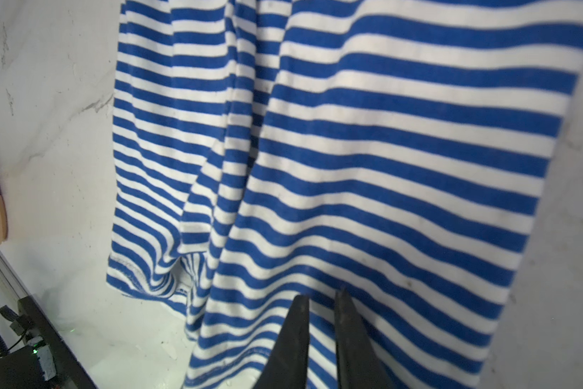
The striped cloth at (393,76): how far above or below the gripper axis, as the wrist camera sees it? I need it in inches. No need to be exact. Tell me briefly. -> Looks like 3 in up.
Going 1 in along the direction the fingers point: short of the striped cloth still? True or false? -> False
